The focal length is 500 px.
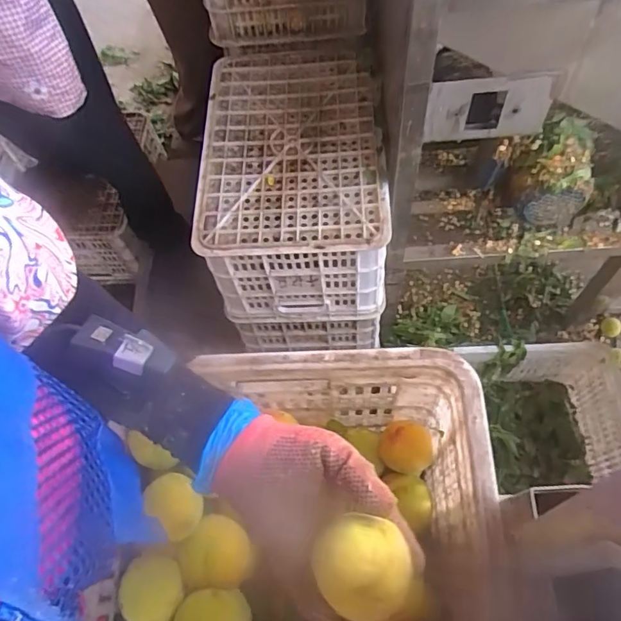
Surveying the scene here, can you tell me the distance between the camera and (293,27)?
1.02 m

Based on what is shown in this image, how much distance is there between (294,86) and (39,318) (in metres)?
0.80

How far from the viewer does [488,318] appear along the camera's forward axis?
1.51 meters

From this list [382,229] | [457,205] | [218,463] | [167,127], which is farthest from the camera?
[167,127]

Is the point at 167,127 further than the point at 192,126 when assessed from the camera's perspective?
Yes

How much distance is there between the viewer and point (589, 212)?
3.782 feet

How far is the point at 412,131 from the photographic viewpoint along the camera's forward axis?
836 mm

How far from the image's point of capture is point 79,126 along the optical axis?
3.647ft

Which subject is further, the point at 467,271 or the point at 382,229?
the point at 467,271

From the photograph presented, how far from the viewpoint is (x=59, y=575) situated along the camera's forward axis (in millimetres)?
223

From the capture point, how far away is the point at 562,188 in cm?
99.5

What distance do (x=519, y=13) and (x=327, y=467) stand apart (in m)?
0.64

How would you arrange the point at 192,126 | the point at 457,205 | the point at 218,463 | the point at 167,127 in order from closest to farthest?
the point at 218,463 → the point at 457,205 → the point at 192,126 → the point at 167,127

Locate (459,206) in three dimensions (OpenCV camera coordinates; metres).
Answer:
(0.347, -0.242, 1.166)

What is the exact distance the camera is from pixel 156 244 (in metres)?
1.49

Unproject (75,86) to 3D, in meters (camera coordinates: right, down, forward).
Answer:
(-0.459, -0.438, 0.974)

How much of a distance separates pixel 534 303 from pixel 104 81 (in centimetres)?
128.4

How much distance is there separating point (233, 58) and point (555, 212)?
2.501 feet

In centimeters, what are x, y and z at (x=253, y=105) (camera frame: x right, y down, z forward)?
(-11.6, -41.8, 101.6)

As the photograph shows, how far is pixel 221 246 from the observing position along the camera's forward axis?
852 mm

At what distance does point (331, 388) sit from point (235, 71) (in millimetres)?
820

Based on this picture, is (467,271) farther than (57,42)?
Yes

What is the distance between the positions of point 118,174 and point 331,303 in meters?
0.67
